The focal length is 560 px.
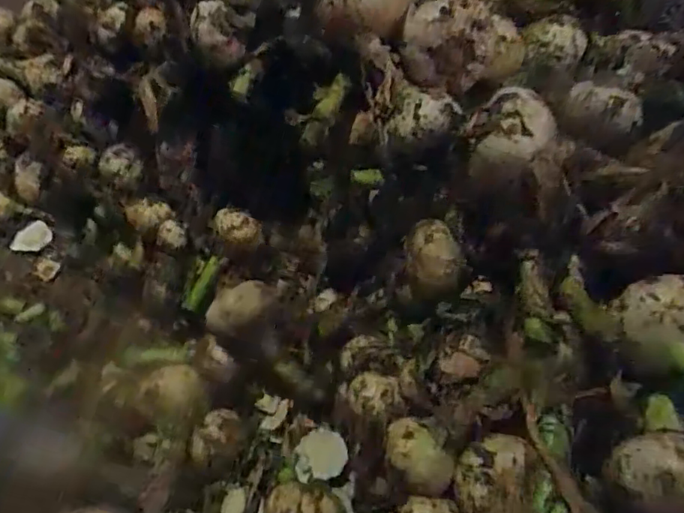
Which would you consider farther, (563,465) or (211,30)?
(211,30)

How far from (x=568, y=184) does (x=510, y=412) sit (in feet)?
0.457

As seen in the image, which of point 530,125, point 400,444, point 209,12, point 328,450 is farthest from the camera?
point 328,450

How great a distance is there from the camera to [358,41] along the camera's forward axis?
36.6 cm

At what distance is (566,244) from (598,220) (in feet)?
0.076

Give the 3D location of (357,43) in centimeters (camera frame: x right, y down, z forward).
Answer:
(1.0, -14.1, 36.9)

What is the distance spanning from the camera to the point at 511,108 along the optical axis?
313 millimetres

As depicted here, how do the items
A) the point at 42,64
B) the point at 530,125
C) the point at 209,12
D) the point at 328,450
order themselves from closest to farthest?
the point at 530,125 < the point at 209,12 < the point at 328,450 < the point at 42,64

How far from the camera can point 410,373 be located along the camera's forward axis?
395mm

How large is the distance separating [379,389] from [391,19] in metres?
0.249

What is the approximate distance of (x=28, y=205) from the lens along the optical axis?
2.042 feet

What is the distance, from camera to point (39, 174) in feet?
2.021

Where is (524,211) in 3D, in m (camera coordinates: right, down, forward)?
(0.112, -0.028, 0.355)

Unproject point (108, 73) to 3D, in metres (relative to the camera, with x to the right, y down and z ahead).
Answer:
(-0.202, -0.159, 0.471)

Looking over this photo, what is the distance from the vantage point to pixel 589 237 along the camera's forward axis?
351 mm

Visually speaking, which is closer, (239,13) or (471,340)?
(471,340)

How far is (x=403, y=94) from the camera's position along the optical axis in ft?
1.188

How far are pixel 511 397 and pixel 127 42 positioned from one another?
15.26 inches

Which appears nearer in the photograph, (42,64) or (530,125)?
(530,125)

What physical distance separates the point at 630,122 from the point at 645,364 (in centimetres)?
14.8

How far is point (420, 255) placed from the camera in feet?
1.229

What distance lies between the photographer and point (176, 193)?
51.5 centimetres

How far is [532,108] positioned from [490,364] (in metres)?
0.157
